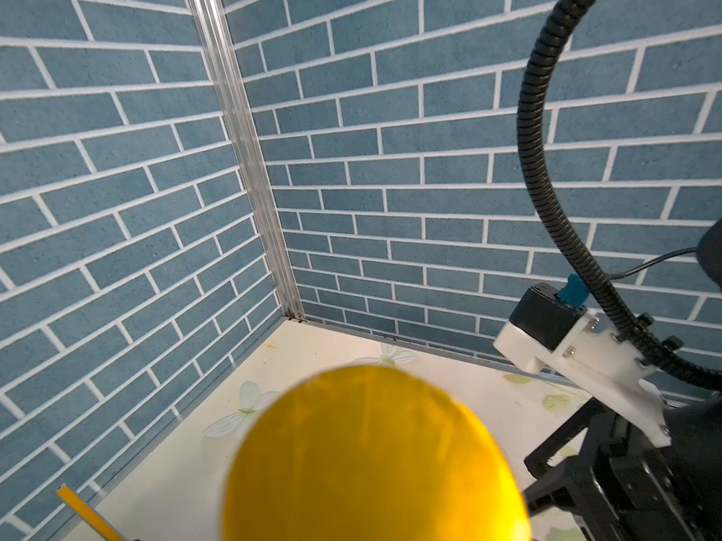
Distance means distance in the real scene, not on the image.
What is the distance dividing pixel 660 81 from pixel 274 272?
24.34 inches

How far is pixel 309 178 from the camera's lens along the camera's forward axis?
1.738 feet

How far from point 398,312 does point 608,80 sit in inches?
16.00

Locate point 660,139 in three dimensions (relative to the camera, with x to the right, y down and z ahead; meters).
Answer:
(0.300, -0.121, 0.310)

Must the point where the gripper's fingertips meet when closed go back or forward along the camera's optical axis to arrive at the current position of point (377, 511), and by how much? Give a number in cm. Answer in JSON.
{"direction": "back", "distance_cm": 3.0}

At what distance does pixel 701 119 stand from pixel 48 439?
2.531 ft

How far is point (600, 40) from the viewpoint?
0.300m

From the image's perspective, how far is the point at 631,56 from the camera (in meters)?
0.295

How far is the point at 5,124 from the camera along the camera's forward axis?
12.23 inches

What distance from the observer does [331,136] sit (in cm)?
47.3

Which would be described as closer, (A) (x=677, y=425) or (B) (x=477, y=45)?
(A) (x=677, y=425)

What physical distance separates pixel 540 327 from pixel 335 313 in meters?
0.520

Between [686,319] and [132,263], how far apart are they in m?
0.719

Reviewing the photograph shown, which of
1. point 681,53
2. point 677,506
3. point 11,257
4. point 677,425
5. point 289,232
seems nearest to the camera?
point 677,506

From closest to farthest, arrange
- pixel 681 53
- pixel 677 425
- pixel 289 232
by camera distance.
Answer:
pixel 677 425, pixel 681 53, pixel 289 232

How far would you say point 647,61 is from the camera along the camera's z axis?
11.51 inches

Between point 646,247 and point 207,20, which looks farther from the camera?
point 207,20

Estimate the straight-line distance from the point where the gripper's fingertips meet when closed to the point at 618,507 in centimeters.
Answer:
13.3

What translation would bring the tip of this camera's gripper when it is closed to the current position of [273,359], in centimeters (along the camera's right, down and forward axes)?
(-16.5, 10.2, 47.1)

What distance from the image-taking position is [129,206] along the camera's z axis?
412 millimetres

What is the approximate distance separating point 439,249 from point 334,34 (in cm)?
30.6

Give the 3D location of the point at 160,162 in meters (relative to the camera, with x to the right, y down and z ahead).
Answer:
(-0.286, -0.142, 0.442)

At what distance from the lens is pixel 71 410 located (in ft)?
1.223

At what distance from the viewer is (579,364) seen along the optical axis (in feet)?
0.543

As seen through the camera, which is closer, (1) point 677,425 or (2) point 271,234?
(1) point 677,425

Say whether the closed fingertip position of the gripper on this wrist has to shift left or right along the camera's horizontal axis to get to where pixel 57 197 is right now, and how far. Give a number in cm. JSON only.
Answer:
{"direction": "left", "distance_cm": 34.3}

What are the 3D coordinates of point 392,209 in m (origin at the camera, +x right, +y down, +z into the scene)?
(0.049, -0.087, 0.480)
